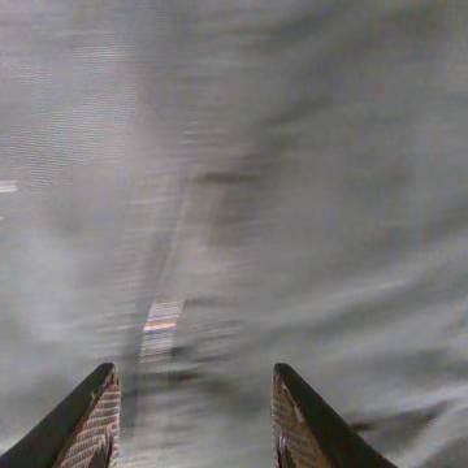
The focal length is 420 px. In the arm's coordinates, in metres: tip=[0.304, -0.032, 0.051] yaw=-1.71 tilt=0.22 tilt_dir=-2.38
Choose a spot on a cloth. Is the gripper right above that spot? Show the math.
Cloth: pixel (328, 195)
Spot straight below the gripper: (165, 230)
Gap right in the picture ≈ 0.059 m
Gap up in the picture ≈ 0.009 m
Picture right, in the arm's axes = (cos(yaw), sin(yaw)) = (cos(-1.71), sin(-1.71)) = (-0.139, -0.990)
Picture up, in the arm's axes = (-sin(yaw), cos(yaw)) = (0.990, -0.139)
Move = gap right * picture right + gap up * picture up = 0.059 * (-0.139, -0.990) + 0.009 * (0.990, -0.139) = (0.001, -0.060) m
New position = tip + move = (0.304, -0.032) + (0.001, -0.060) = (0.305, -0.092) m
Distance to move = sqrt(0.001^2 + (-0.060)^2) = 0.060 m
Lined up (within 0.02 m)? 0.060 >= 0.02, so no
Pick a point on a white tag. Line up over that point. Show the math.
White tag: pixel (160, 324)
Spot straight below the gripper: (165, 230)
Gap right in the picture ≈ -0.004 m
Gap up in the picture ≈ -0.045 m
Picture right, in the arm's axes = (cos(yaw), sin(yaw)) = (cos(-1.71), sin(-1.71)) = (-0.139, -0.990)
Picture up, in the arm's axes = (-sin(yaw), cos(yaw)) = (0.990, -0.139)
Move = gap right * picture right + gap up * picture up = -0.004 * (-0.139, -0.990) + (-0.045) * (0.990, -0.139) = (-0.044, 0.010) m
New position = tip + move = (0.304, -0.032) + (-0.044, 0.010) = (0.260, -0.022) m
Distance to move = sqrt((-0.044)^2 + 0.010^2) = 0.045 m
Lined up to begin with (within 0.02 m)? 0.045 >= 0.02, so no
